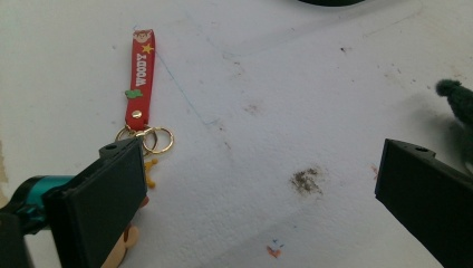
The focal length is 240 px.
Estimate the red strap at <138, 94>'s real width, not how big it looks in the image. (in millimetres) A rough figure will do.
17 mm
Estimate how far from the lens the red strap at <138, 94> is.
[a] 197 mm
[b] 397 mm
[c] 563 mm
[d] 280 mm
[a]
